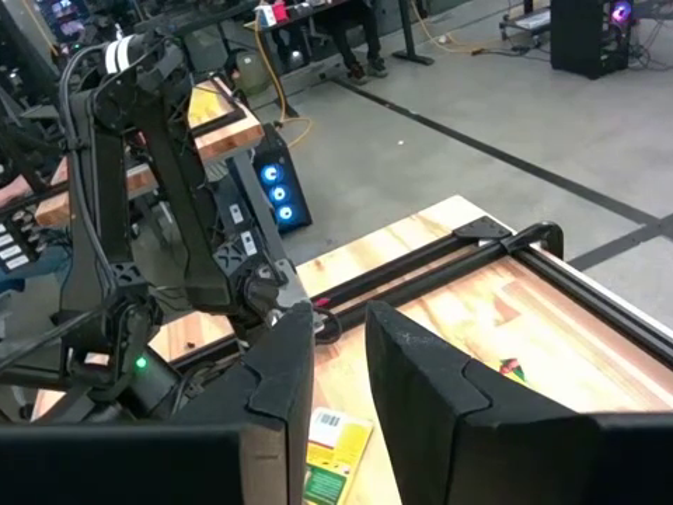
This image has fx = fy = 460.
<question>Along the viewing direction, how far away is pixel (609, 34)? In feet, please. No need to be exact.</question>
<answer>About 10 feet</answer>
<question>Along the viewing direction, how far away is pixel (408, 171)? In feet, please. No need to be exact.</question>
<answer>About 9 feet</answer>
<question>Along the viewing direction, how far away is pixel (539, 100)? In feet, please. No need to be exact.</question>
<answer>About 10 feet</answer>
